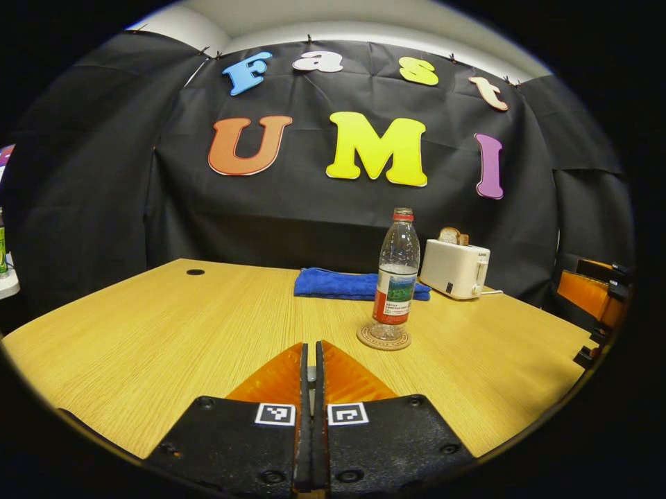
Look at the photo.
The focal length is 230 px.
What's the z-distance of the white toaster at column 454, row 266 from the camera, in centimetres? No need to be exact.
52cm
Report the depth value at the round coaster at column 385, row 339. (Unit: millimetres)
309mm
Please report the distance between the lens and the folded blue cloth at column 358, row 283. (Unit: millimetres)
523mm
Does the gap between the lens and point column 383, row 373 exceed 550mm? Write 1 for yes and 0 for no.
0
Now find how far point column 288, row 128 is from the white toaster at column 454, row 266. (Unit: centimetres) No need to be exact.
72cm
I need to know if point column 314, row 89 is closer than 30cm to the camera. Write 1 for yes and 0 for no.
0
